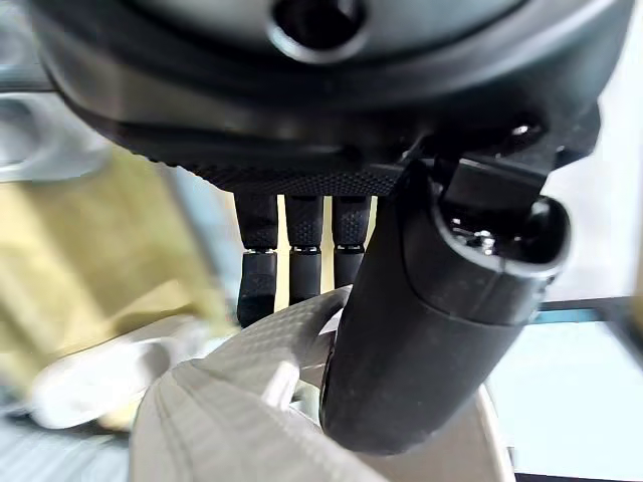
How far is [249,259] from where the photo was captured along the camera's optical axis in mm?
152

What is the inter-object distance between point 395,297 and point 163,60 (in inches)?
2.11

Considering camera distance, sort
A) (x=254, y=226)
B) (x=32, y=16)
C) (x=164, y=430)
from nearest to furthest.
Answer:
(x=32, y=16) < (x=164, y=430) < (x=254, y=226)

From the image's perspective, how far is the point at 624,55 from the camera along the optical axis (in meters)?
0.345

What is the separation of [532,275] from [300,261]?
0.117 metres

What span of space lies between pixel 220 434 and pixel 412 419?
0.144 feet

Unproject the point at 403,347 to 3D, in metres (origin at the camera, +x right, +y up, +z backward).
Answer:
(0.014, -0.019, -0.062)

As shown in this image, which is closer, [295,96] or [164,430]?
[295,96]

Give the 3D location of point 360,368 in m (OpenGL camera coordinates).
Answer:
(0.005, -0.027, -0.071)

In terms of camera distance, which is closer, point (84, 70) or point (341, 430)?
point (84, 70)

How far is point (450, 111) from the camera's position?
48mm

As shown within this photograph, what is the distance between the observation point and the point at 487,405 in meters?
0.088

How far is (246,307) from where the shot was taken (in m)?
0.149

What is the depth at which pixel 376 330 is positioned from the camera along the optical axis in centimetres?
6.5

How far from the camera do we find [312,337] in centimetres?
8.4

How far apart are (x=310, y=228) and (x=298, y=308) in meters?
0.064

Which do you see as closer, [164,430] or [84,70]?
[84,70]

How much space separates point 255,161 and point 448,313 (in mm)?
47

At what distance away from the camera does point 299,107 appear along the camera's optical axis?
48 mm

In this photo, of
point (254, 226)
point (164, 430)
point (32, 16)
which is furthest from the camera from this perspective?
point (254, 226)

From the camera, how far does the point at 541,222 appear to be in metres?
0.056

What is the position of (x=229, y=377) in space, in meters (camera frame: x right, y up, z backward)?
(-0.027, -0.032, -0.078)

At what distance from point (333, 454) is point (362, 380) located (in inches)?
0.65
